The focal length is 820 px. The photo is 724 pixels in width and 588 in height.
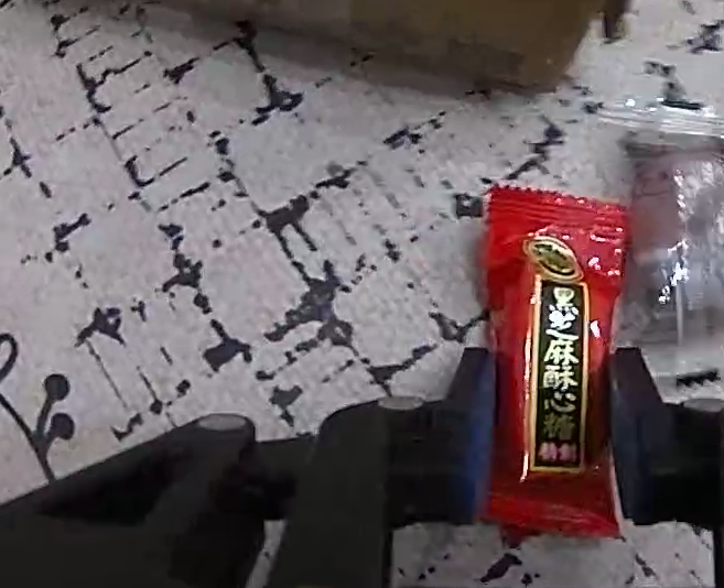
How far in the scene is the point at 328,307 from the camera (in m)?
0.173

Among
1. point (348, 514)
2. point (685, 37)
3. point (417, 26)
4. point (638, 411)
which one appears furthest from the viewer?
point (685, 37)

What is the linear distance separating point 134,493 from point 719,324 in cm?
12.2

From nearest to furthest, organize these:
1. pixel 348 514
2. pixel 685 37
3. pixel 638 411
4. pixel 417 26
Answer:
pixel 348 514, pixel 638 411, pixel 417 26, pixel 685 37

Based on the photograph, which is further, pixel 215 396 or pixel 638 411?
pixel 215 396

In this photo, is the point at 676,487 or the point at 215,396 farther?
the point at 215,396

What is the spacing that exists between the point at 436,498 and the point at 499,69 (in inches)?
3.98

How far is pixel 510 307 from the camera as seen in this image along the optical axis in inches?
5.99

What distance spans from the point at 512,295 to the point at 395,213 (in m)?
0.039

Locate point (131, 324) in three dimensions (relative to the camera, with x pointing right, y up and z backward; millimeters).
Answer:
(-49, -7, -170)

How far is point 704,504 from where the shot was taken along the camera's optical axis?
0.097 m

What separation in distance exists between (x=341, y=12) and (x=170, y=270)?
65mm

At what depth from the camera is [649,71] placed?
18.8 cm

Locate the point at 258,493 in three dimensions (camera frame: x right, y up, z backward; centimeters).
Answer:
(-1.3, -2.5, -10.0)

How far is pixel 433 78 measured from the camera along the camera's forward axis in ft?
0.616

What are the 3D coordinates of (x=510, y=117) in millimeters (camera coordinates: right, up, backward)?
(34, 41, -186)

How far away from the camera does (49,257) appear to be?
6.82 inches

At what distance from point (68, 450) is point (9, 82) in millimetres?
87

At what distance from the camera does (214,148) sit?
181 mm

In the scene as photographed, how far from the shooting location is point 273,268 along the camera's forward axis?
175 mm

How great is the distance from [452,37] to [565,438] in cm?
8.0

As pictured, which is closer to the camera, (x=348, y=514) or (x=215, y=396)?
(x=348, y=514)

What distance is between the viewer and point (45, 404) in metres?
0.164
